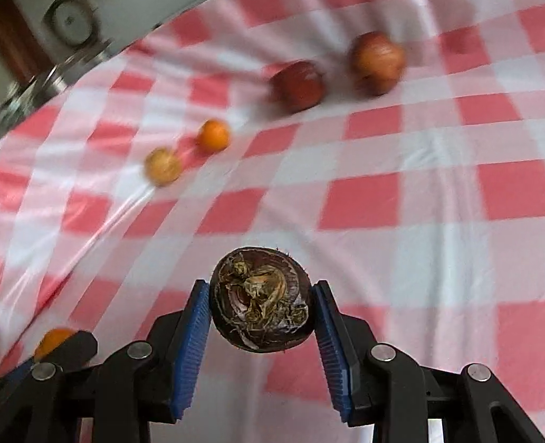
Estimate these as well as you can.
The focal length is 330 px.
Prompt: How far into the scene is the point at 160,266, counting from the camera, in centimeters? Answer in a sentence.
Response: The range from the camera to the point at 160,266 is 26.5 cm.

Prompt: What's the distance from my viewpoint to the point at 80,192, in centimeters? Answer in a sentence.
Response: The camera is separated from the point at 80,192 by 34.1 cm.

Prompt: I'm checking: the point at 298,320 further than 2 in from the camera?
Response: Yes.

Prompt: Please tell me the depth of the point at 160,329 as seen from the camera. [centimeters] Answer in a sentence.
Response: The distance between the lens and the point at 160,329 is 8.8 cm.

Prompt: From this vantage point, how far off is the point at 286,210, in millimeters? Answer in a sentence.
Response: The depth of the point at 286,210 is 249 mm.

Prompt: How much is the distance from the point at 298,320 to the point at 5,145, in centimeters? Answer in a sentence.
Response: Measured in 3D, the distance from the point at 298,320 to the point at 5,145 is 39.4 cm.

